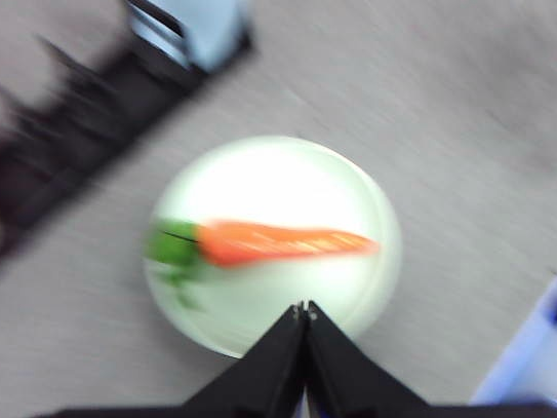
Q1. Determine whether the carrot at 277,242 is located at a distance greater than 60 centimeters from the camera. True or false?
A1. false

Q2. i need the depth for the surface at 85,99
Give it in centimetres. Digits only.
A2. 50.7

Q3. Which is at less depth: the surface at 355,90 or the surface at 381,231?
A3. surface at 381,231

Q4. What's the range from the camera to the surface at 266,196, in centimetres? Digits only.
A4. 43.3

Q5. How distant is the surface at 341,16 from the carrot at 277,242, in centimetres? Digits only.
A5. 30.2

